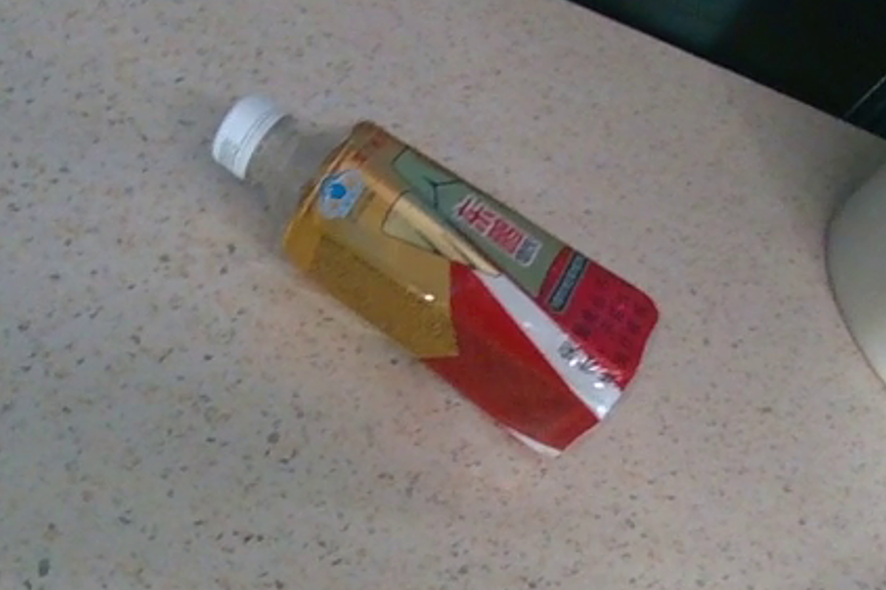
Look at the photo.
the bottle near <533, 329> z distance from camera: 29 cm.
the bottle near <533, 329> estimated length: 18 cm.
